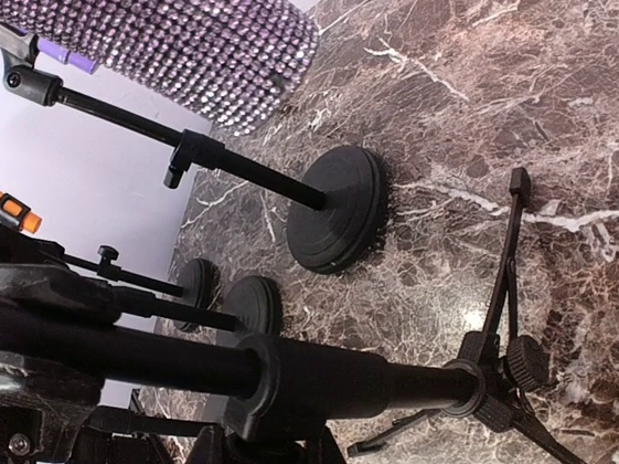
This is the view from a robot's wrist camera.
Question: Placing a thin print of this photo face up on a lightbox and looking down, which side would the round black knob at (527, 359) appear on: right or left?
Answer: Right

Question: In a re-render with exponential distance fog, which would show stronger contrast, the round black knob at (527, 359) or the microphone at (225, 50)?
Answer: The microphone

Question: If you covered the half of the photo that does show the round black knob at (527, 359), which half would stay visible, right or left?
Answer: Left

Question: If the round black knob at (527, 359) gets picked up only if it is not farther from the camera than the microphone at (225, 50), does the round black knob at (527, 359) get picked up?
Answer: No

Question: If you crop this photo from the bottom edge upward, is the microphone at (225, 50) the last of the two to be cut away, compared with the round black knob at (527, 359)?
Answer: Yes

